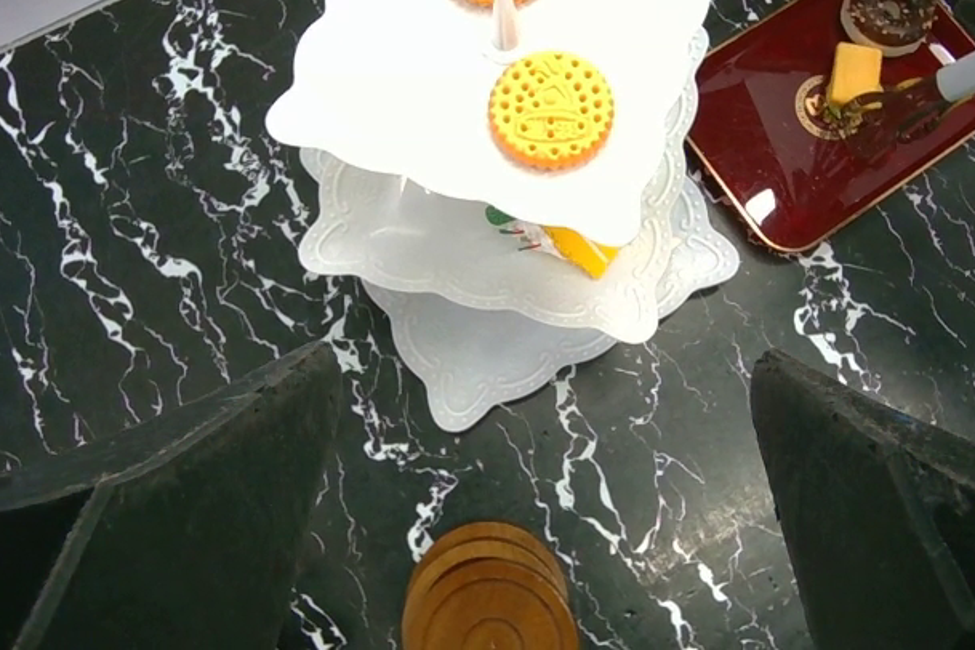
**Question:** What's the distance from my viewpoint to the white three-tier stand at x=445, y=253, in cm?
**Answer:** 37.1 cm.

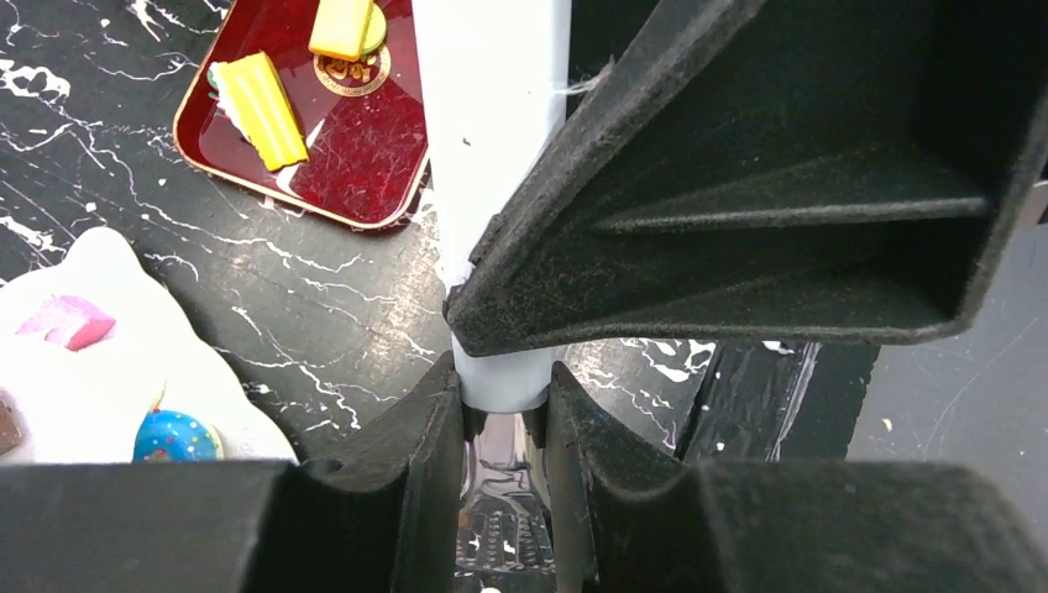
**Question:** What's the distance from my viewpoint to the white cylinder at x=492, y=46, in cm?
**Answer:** 7.0 cm.

